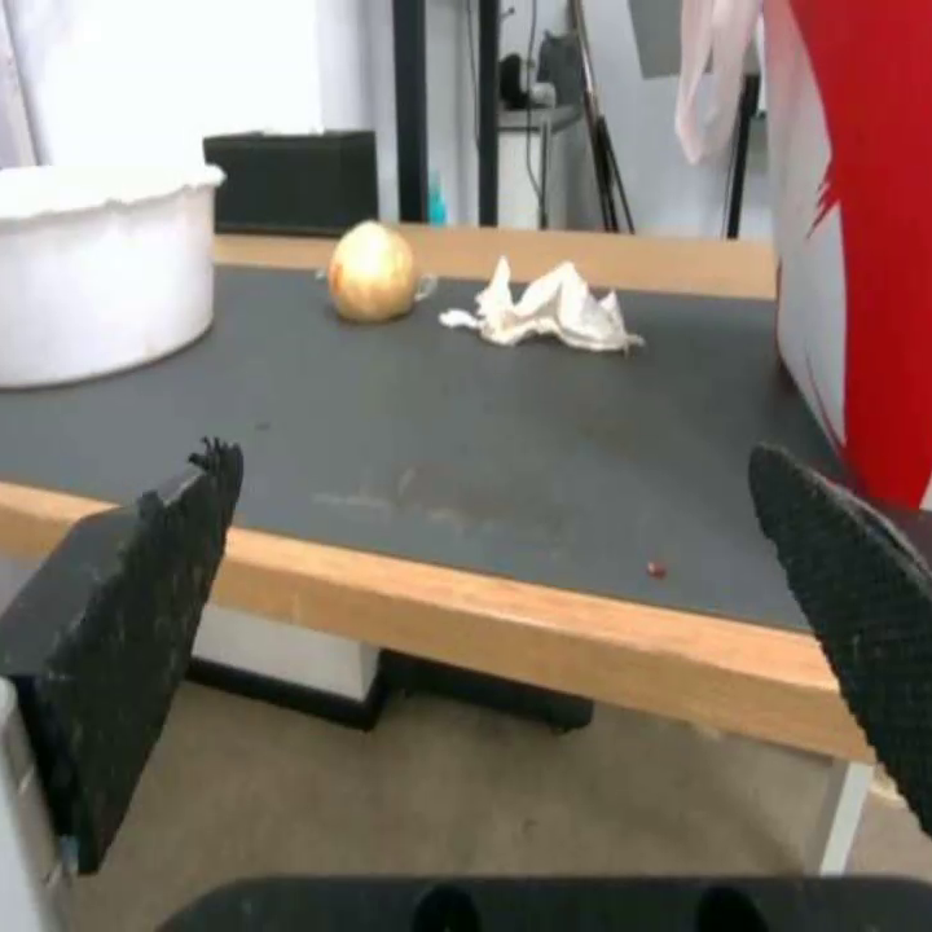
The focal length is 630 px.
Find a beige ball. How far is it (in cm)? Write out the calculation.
Position in the image: (373, 276)
Edges: (328, 271), (416, 271)
Size in pixels = 416 - 328 = 88 px
Physical size ≈ 7.3 cm
Distance from the camera = focal length × physical size / size in pixels = 630 × 7.3 / 88 = 52.3 cm
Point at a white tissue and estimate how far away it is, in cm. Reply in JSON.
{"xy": [558, 308], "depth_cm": 48.6}
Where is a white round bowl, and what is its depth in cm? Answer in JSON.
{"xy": [53, 273], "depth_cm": 40.3}
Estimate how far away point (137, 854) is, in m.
1.05
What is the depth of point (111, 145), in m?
1.02
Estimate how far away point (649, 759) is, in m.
1.18
